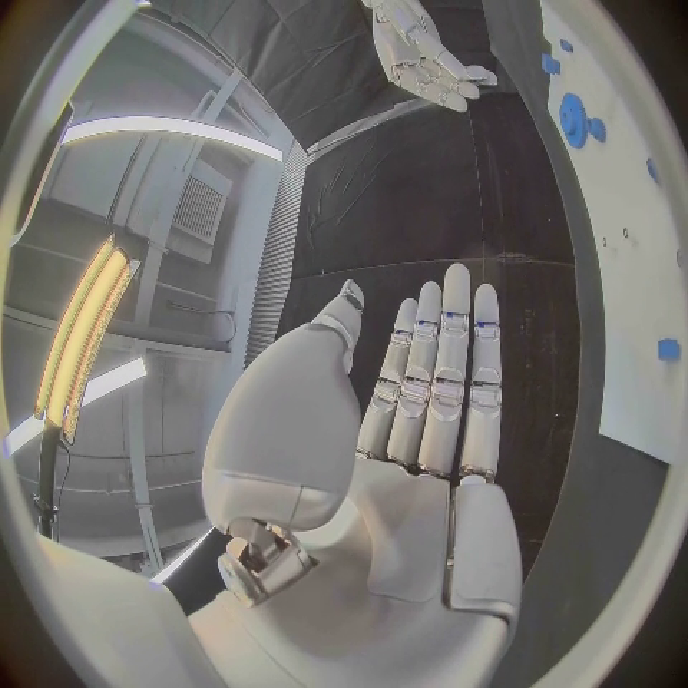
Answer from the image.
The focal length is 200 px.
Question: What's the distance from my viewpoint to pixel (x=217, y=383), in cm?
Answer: Roughly 155.1 centimeters

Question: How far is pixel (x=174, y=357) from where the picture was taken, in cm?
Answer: Roughly 137.2 centimeters

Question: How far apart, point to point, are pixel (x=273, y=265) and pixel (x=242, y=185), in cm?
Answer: Roughly 138.6 centimeters

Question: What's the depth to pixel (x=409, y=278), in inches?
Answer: Roughly 27.2 inches

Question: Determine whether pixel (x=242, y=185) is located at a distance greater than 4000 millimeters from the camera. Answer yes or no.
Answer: No

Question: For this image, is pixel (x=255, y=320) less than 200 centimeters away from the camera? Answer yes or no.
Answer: Yes

